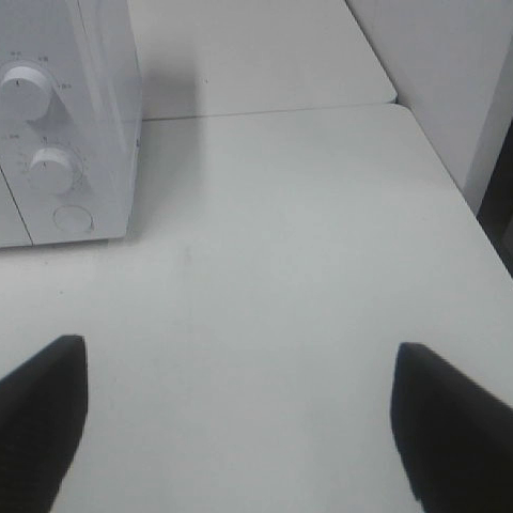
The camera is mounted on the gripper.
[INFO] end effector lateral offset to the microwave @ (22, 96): 0.16 m left
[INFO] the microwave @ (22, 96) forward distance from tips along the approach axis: 0.32 m
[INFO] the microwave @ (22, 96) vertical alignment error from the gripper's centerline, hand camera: 0.03 m up
